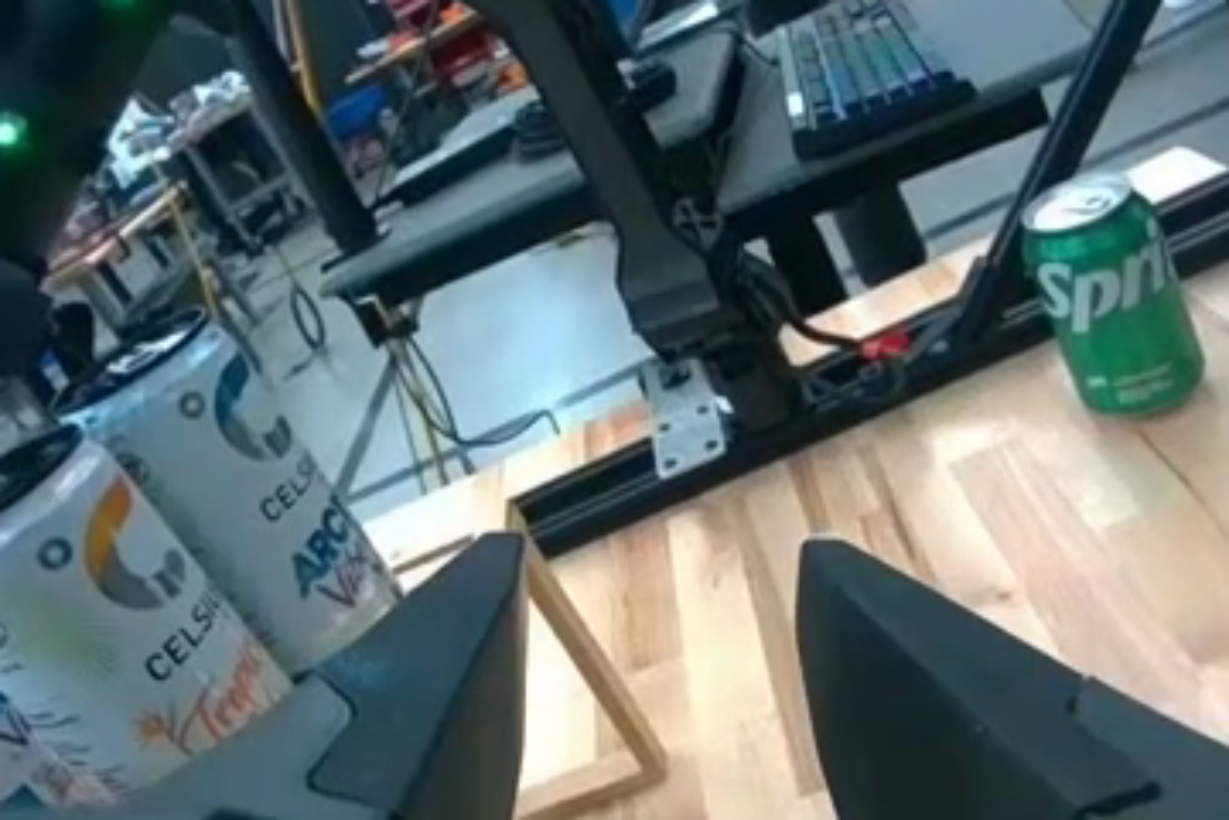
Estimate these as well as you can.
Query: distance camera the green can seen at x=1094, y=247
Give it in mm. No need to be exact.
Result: That's 554 millimeters.
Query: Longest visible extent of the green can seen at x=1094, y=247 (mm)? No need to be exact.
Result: Approximately 130 millimeters.
